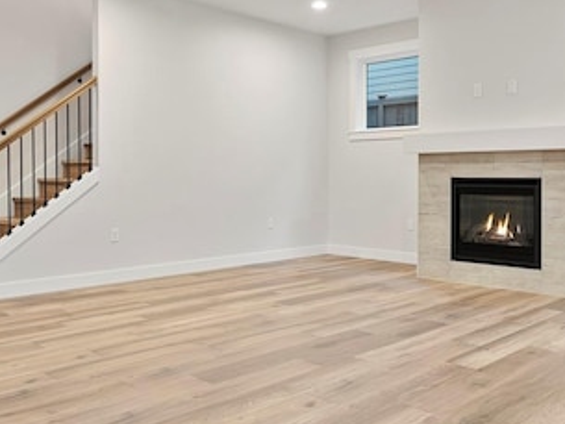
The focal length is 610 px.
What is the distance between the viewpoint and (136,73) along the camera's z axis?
558 cm

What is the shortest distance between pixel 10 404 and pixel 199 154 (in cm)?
383

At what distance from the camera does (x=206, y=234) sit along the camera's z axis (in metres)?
6.28

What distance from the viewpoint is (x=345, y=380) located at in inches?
115

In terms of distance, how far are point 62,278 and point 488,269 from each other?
145 inches

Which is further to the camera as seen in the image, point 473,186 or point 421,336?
point 473,186

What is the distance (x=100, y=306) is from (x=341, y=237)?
3.66 metres

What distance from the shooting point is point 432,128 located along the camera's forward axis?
5.71m

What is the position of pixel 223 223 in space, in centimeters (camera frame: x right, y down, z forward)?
(-63, 11, 644)

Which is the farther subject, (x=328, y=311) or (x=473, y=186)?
(x=473, y=186)

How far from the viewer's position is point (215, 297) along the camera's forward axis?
192 inches

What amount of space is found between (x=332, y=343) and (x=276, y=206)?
3575 millimetres

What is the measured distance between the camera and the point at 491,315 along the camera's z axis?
4.26m

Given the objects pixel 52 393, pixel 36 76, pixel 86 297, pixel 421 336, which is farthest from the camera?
pixel 36 76

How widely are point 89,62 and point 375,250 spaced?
3.86 m

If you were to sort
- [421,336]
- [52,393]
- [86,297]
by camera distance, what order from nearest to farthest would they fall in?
1. [52,393]
2. [421,336]
3. [86,297]

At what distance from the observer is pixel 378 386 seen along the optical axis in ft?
9.30

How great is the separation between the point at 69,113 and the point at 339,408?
16.4 feet

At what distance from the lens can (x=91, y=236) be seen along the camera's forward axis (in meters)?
5.36

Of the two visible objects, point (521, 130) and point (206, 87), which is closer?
point (521, 130)

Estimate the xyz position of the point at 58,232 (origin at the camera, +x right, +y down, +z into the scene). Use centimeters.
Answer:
(-190, 17, 516)

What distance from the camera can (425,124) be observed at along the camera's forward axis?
577 cm

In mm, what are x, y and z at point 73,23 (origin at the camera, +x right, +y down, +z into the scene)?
(-2215, -2003, 6316)
